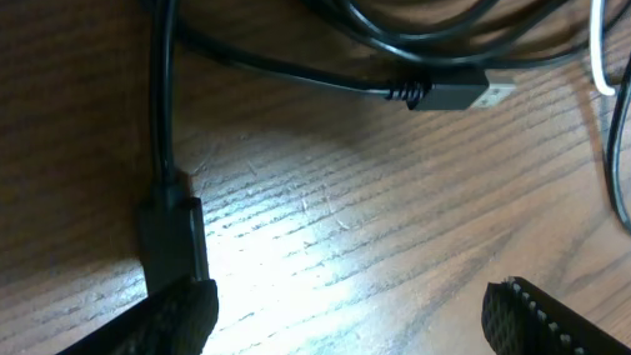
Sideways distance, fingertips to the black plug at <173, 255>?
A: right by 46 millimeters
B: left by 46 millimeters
B
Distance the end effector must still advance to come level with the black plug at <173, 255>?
12 millimeters
